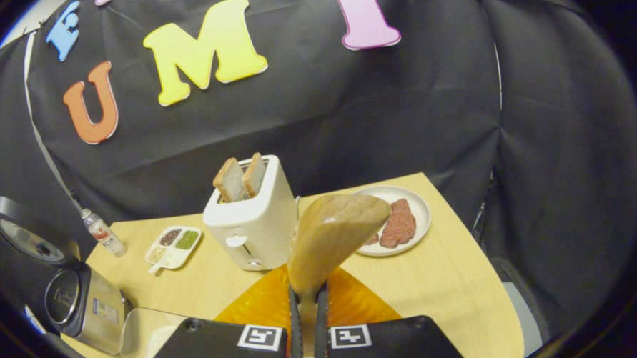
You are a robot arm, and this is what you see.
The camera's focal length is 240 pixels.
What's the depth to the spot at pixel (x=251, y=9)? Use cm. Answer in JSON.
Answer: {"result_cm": 45.8}
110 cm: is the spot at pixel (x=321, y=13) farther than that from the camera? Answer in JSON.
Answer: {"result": false}
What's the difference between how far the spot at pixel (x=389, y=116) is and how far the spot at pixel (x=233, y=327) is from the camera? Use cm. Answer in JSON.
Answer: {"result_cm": 58.4}
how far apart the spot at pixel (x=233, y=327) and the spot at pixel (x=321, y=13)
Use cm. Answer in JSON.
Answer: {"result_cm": 71.0}
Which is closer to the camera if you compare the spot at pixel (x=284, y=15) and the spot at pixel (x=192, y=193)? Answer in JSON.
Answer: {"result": "spot at pixel (x=284, y=15)"}
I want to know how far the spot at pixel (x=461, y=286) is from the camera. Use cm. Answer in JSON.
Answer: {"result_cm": 29.2}
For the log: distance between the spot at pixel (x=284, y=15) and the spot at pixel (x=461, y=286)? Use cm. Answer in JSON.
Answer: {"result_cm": 80.9}
